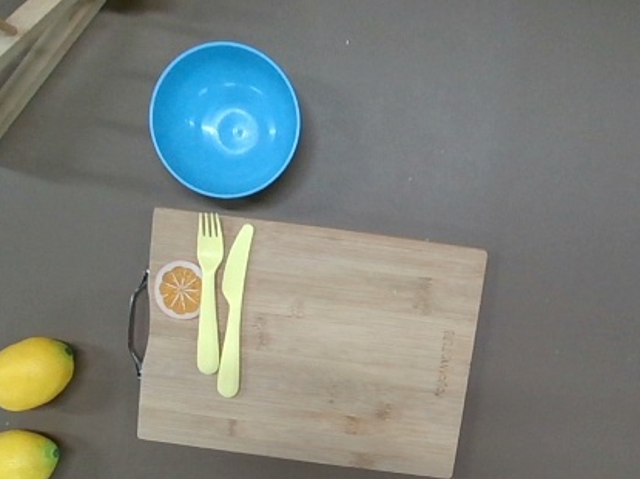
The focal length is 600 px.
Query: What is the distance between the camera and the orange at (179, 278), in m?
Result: ~0.585 metres.
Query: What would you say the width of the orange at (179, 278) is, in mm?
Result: ~46 millimetres.
